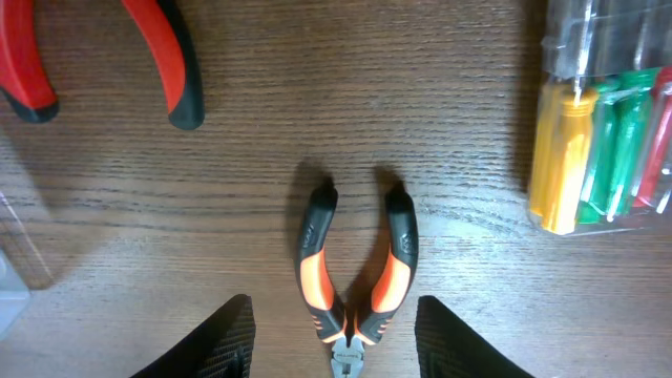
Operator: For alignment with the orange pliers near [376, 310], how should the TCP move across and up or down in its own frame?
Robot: right 2.1 centimeters and down 5.1 centimeters
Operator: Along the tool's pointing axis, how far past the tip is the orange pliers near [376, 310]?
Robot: 5.3 centimeters
